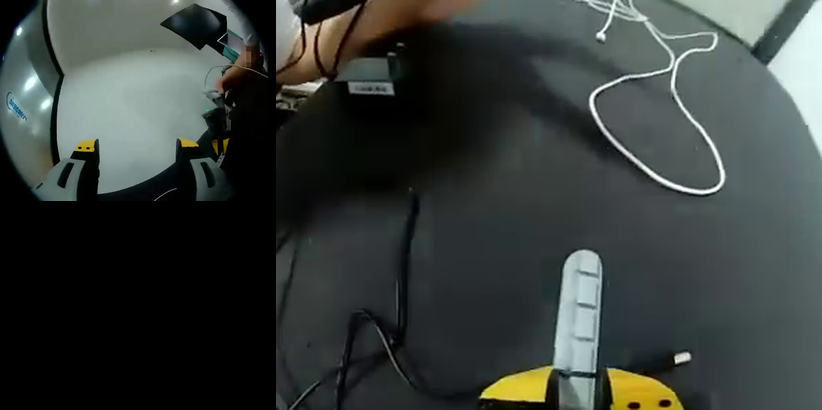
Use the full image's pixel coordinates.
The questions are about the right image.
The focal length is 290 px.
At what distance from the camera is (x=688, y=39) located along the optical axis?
1.424ft

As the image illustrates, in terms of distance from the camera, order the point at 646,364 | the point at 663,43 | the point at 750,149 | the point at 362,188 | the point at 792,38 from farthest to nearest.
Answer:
1. the point at 792,38
2. the point at 663,43
3. the point at 750,149
4. the point at 362,188
5. the point at 646,364

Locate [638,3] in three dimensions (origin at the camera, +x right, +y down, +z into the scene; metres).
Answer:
(0.169, -0.430, 0.490)

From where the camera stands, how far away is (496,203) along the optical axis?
0.547ft

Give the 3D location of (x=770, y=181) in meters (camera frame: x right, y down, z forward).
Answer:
(0.238, -0.033, 0.253)

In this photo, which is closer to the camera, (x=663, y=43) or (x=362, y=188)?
(x=362, y=188)

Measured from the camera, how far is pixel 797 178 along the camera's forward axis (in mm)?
282

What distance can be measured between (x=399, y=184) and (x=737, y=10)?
89.3 centimetres

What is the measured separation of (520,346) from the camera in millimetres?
127

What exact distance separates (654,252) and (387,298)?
155 mm

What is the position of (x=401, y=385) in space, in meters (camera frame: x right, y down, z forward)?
(-0.072, 0.080, 0.105)

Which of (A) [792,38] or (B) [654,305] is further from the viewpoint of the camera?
(A) [792,38]

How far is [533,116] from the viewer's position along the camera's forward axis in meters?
0.213

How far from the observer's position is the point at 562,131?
0.690 feet

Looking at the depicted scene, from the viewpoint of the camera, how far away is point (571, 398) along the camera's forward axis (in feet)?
0.370

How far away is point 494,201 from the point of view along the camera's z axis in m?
0.167

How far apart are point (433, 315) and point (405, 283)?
0.074 feet

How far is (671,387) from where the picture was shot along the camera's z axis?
0.126 meters

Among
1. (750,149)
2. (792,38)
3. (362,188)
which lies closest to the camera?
(362,188)

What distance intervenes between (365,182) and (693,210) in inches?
8.88

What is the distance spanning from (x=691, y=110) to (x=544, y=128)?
0.176 metres

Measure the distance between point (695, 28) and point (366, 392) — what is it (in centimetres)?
75.6
